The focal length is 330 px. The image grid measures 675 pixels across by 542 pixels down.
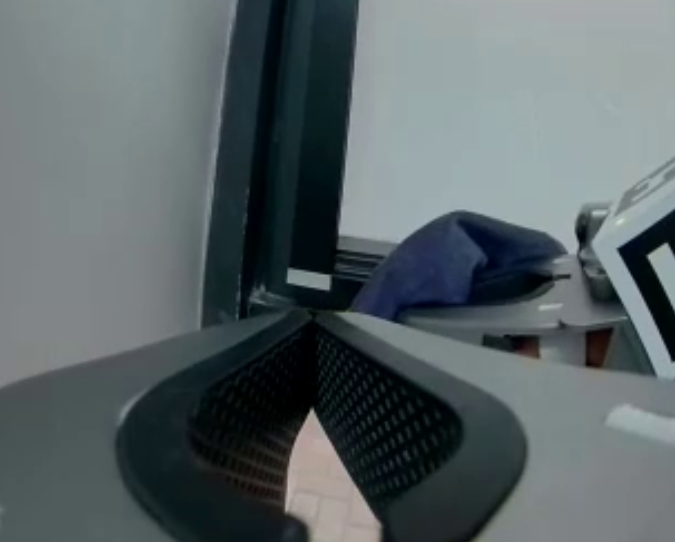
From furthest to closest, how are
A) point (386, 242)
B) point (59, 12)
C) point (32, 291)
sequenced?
point (386, 242), point (32, 291), point (59, 12)

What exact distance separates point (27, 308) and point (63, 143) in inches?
3.38

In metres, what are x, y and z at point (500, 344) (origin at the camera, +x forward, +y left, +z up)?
(0.166, -0.079, -0.039)

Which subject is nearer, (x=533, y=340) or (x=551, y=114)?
(x=533, y=340)

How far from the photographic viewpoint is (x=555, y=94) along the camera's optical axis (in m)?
0.27

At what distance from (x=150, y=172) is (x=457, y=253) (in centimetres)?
19.9

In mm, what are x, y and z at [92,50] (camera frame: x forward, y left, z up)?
(117, 124, 102)

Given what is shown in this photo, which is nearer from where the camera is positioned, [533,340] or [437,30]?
[533,340]

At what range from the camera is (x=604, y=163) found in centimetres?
27.8

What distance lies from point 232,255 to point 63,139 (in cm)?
15.0

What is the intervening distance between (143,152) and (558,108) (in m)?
0.36

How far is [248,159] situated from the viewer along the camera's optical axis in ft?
0.76

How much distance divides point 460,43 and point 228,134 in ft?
0.77

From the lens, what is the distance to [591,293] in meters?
0.15

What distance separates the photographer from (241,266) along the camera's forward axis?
25.7 centimetres

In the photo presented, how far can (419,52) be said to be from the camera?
0.27 meters

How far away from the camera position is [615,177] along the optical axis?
0.28 m

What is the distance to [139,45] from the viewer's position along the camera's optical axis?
0.466 feet

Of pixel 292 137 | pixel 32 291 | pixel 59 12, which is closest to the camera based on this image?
pixel 59 12

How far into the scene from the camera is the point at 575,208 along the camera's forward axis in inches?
11.62

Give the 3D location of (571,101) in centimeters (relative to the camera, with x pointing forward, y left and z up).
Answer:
(26.5, -23.3, 14.6)

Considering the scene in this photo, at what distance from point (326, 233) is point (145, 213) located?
125 millimetres

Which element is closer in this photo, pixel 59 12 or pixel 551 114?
pixel 59 12
